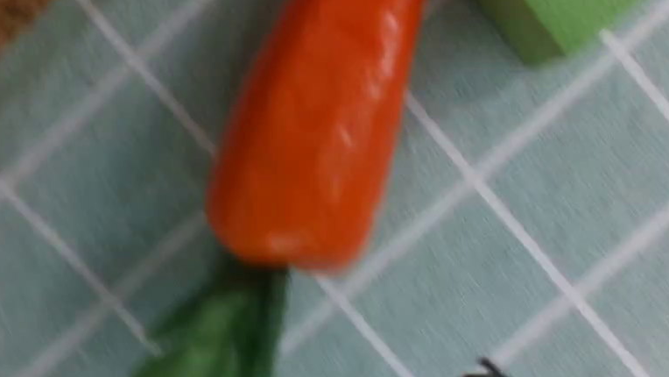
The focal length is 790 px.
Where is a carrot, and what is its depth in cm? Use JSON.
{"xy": [306, 152], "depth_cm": 17.9}
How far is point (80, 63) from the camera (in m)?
0.215
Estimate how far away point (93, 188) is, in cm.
21.7
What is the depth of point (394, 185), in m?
0.213
